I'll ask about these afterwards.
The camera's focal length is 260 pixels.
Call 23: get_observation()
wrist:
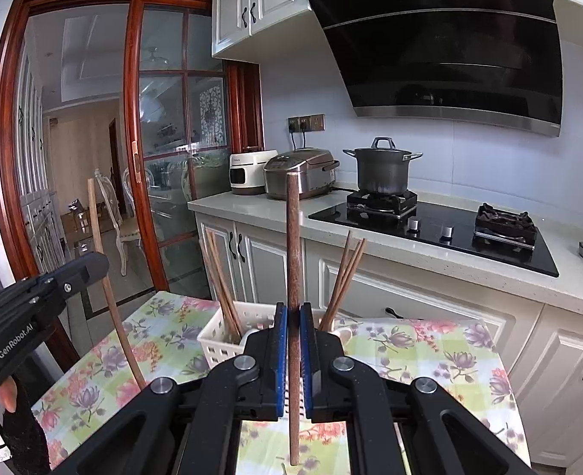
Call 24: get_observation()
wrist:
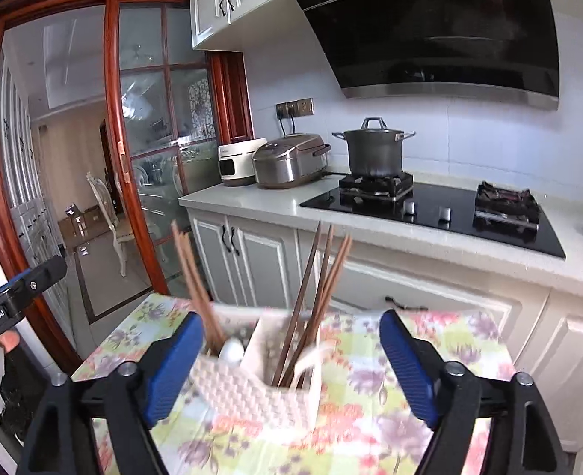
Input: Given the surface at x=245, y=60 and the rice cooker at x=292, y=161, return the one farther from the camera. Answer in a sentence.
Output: Of the surface at x=245, y=60 and the rice cooker at x=292, y=161, the more distant from the viewpoint is the surface at x=245, y=60.
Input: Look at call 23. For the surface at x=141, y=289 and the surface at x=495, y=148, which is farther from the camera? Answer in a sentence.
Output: Ranking the surface at x=141, y=289 and the surface at x=495, y=148 by depth, the farther comes out as the surface at x=141, y=289.
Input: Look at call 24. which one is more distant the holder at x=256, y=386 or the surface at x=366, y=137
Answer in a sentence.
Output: Out of the holder at x=256, y=386 and the surface at x=366, y=137, the one further from the camera is the surface at x=366, y=137.
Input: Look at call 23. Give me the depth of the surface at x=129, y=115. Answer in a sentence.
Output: The camera sees the surface at x=129, y=115 at a depth of 106.9 centimetres.
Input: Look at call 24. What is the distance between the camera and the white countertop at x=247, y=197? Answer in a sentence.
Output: In camera coordinates, the white countertop at x=247, y=197 has a depth of 106.4 centimetres.
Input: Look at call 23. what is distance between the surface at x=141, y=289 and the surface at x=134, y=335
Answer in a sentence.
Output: The surface at x=141, y=289 and the surface at x=134, y=335 are 193.4 centimetres apart.
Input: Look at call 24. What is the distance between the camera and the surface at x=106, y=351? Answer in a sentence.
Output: From the lens, the surface at x=106, y=351 is about 43.0 centimetres away.
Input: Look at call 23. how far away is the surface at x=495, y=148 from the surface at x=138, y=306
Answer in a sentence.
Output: From the surface at x=138, y=306 to the surface at x=495, y=148 it is 249.3 centimetres.
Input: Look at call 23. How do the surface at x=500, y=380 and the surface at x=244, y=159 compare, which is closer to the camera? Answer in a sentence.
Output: In the comparison between the surface at x=500, y=380 and the surface at x=244, y=159, the closer to the camera is the surface at x=500, y=380.
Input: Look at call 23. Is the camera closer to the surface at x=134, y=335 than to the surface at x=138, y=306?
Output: Yep
